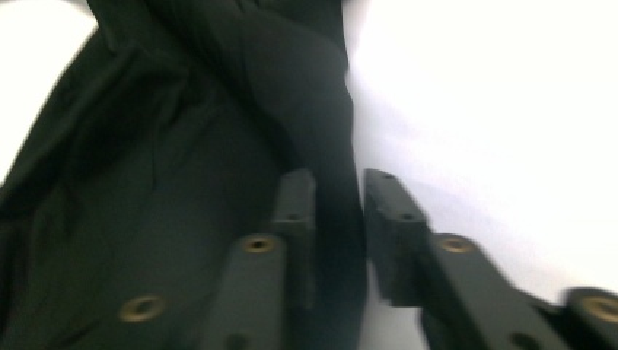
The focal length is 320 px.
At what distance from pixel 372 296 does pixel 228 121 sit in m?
0.113

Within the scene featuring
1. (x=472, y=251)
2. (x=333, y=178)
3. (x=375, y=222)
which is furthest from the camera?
(x=333, y=178)

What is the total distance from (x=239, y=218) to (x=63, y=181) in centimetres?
10.2

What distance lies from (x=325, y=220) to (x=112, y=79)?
0.155 metres

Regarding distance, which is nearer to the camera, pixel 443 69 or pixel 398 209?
pixel 398 209

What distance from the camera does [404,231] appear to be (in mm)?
74

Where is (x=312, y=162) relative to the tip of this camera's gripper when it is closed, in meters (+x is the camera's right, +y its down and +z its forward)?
(-0.007, -0.012, 0.021)

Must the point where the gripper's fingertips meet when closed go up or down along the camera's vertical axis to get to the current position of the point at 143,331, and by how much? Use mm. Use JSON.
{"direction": "down", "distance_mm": 19}

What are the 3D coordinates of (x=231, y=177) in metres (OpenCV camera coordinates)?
(-0.037, 0.001, 0.150)

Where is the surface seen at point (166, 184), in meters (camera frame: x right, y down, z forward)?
(-0.069, 0.005, 0.154)

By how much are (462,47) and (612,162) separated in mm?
86

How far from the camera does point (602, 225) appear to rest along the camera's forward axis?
0.122 meters

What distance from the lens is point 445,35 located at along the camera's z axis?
0.176 m

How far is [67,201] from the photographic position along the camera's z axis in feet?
0.524

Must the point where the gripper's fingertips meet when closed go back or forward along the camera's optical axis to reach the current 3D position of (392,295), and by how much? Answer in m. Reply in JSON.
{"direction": "back", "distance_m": 0.036}

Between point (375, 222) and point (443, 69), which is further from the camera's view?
point (443, 69)

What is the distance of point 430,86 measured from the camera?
0.162 m

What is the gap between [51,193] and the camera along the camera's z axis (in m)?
0.162

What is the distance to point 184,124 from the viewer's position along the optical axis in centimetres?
16.9

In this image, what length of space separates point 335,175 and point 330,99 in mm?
46

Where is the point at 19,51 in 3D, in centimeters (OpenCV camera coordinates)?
(-18.5, -7.9, 20.2)

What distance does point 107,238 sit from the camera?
0.467 ft

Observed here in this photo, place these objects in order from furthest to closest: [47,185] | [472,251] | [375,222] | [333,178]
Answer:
[47,185], [333,178], [375,222], [472,251]

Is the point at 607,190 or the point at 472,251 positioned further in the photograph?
the point at 607,190

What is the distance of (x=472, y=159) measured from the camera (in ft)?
0.466

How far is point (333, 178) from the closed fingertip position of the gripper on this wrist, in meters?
0.014

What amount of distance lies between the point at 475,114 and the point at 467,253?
0.109 m
